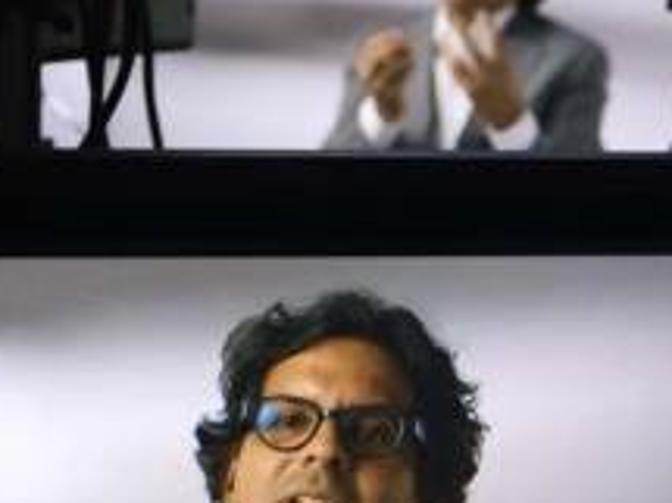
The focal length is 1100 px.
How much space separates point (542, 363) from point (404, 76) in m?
1.52

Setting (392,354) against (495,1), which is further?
(495,1)

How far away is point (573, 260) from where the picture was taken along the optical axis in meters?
0.48

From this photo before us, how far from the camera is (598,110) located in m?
1.98

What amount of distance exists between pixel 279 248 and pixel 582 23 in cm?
216

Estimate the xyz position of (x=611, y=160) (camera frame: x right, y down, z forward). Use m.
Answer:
(0.11, -0.04, 0.46)

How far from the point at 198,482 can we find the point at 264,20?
228 cm

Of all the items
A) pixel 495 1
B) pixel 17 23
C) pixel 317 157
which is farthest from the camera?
pixel 495 1

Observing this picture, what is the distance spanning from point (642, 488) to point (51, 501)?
0.26 meters

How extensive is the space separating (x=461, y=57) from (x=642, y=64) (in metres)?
0.74

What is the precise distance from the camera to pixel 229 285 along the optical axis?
46 centimetres

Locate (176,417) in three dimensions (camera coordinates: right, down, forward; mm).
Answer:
(-68, 69, 460)

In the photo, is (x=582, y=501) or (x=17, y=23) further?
(x=17, y=23)

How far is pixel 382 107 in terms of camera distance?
76.9 inches

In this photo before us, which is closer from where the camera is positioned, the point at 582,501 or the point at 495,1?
the point at 582,501

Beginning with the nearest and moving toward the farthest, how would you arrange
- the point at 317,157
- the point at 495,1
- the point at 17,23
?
the point at 317,157
the point at 17,23
the point at 495,1

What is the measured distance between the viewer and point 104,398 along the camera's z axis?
0.45 m

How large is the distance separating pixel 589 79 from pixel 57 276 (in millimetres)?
1632

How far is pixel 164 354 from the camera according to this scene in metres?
0.46

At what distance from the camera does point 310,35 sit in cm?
263

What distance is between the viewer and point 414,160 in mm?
452

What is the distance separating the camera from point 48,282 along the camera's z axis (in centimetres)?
43

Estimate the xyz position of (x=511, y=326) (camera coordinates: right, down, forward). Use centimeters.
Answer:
(7, 3, 48)
